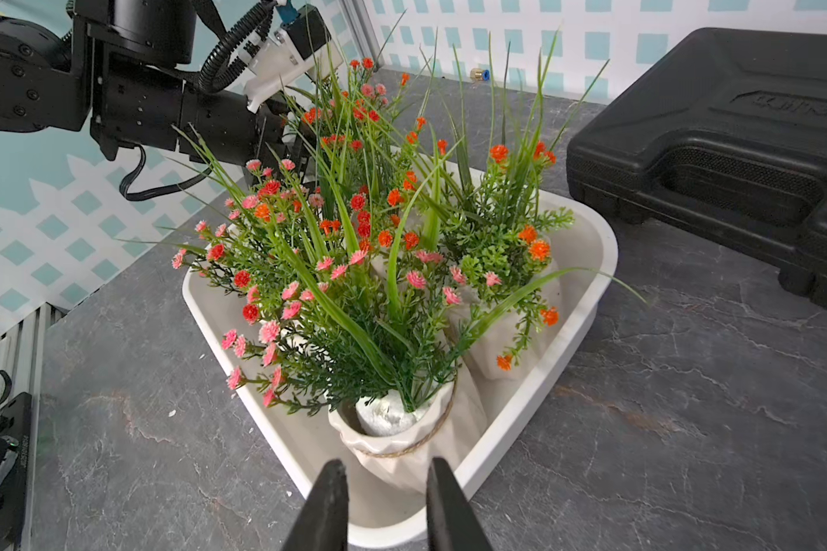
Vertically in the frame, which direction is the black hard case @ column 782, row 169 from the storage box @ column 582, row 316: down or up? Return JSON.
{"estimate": "up"}
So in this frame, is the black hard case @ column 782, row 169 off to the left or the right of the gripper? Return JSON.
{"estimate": "right"}
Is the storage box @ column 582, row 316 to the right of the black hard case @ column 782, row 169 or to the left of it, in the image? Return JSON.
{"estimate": "left"}
